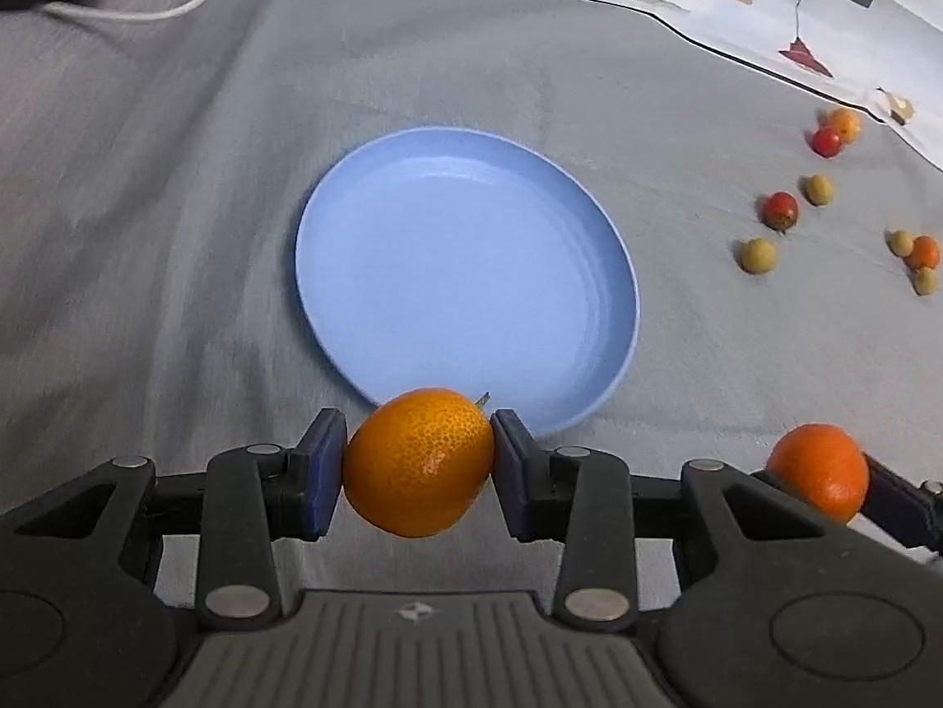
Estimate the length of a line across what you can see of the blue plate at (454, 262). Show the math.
Real size ≈ 19.3 cm
Edge pixels: (296, 241), (638, 310)
Size in the image = √((638 − 296)² + (310 − 241)²) = 349 px
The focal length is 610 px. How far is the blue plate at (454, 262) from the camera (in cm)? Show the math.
Distance = focal length × real size ÷ size in the image = 610 × 19.3 ÷ 349 = 33.7 cm
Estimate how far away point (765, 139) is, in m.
0.477
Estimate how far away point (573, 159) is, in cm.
41.4
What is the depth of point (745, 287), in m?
0.390
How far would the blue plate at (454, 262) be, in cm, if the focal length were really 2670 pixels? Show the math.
Distance = focal length × real size ÷ size in the image = 2670 × 19.3 ÷ 349 = 147.7 cm
